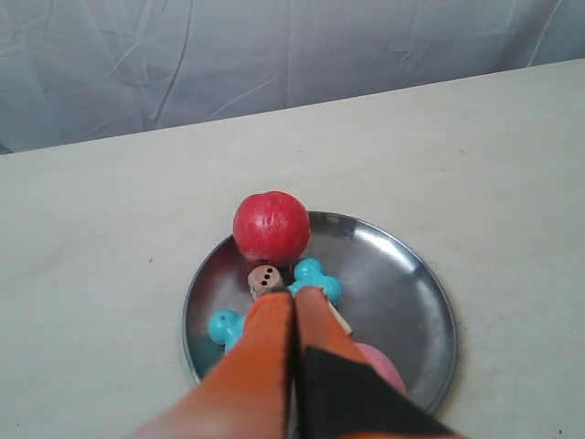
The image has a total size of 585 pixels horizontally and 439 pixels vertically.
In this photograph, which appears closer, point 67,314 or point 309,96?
point 67,314

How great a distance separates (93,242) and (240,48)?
406 mm

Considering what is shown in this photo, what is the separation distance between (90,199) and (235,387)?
52.1cm

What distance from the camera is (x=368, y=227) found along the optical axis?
0.516m

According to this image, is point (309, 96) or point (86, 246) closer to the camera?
point (86, 246)

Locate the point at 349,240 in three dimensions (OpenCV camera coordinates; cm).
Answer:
(6.7, 4.6, 51.2)

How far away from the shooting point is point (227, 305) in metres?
0.449

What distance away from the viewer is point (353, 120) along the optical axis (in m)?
0.705

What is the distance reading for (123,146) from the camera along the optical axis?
24.16 inches

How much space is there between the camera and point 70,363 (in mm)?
398

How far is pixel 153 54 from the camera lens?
69.9 centimetres

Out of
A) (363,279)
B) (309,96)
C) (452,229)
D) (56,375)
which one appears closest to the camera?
(56,375)

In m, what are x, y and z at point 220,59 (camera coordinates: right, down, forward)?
(-0.116, -0.230, 0.744)

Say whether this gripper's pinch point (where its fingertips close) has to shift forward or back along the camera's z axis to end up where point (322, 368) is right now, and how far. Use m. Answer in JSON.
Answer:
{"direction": "back", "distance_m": 0.041}

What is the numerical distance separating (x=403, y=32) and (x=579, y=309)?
0.558 metres

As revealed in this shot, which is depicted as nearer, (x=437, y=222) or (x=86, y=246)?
(x=86, y=246)

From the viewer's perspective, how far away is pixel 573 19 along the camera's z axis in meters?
0.961

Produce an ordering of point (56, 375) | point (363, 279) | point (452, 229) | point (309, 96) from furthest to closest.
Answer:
1. point (309, 96)
2. point (452, 229)
3. point (363, 279)
4. point (56, 375)

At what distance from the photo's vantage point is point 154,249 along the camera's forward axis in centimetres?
49.4

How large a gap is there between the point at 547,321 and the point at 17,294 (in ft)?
1.737

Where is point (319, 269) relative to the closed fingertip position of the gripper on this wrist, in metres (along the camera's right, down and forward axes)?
(0.027, 0.039, 0.338)

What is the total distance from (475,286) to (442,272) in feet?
0.119

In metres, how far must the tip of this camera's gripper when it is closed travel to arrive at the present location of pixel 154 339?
0.340

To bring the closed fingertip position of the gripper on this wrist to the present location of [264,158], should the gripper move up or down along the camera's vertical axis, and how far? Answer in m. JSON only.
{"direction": "up", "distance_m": 0.088}

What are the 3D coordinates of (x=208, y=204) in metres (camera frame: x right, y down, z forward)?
(-0.100, 0.006, 0.549)

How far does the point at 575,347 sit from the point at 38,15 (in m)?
0.744

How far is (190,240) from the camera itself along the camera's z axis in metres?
0.506
